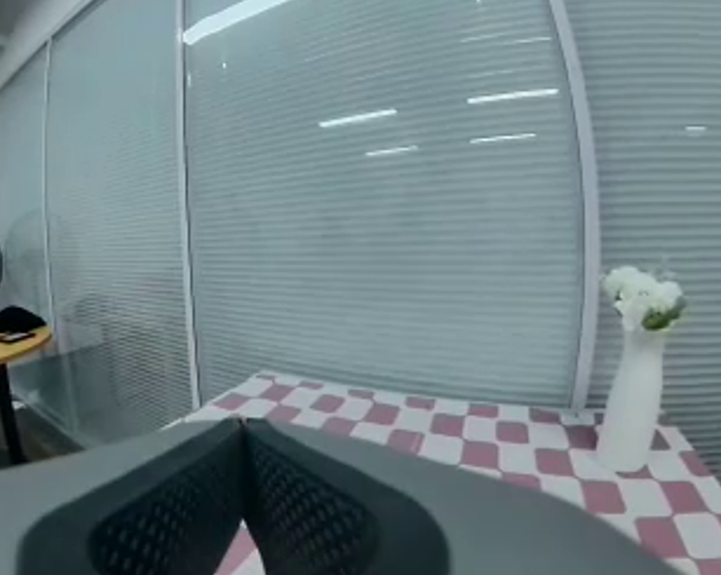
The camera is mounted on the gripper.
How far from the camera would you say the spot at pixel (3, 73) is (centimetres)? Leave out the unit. 135.4
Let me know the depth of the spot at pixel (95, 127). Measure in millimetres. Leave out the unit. 1106
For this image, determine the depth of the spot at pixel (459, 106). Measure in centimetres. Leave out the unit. 75.5
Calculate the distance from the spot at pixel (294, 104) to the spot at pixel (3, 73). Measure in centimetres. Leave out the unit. 246.9
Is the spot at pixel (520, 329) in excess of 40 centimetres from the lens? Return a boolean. True
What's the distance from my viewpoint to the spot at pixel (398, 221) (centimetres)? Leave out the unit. 83.9
